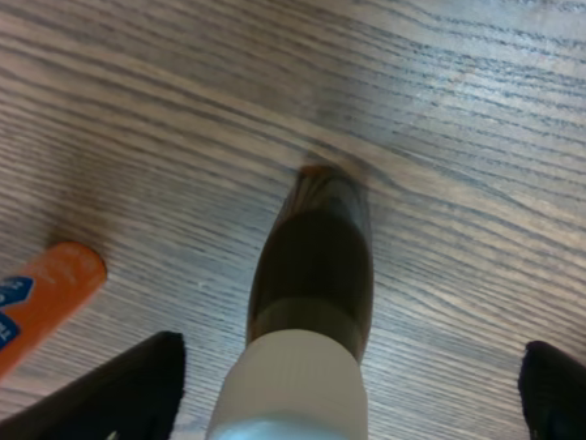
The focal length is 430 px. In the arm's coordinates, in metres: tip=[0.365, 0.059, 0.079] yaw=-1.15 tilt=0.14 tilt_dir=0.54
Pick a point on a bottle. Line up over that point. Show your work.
Bottle: at (293, 396)
Where the gripper would land: (347, 356)
Gap right in the picture ≈ -0.009 m
Gap up in the picture ≈ 0.010 m, ignoring height (the point only appears below the landing spot because of the viewpoint)
Picture right, in the arm's axes = (cos(yaw), sin(yaw)) = (cos(-1.15), sin(-1.15)) = (0.408, -0.913)
Picture up, in the arm's axes = (-sin(yaw), cos(yaw)) = (0.913, 0.408)
Move = gap right × picture right + gap up × picture up = -0.009 × (0.408, -0.913) + 0.010 × (0.913, 0.408) = (0.005, 0.012) m
Target = tip + move = (0.365, 0.059) + (0.005, 0.012) = (0.370, 0.071) m
Distance to move = √(0.005² + 0.012²) = 0.013 m
Lined up to begin with (within 0.02 m)? 0.013 < 0.02, so yes
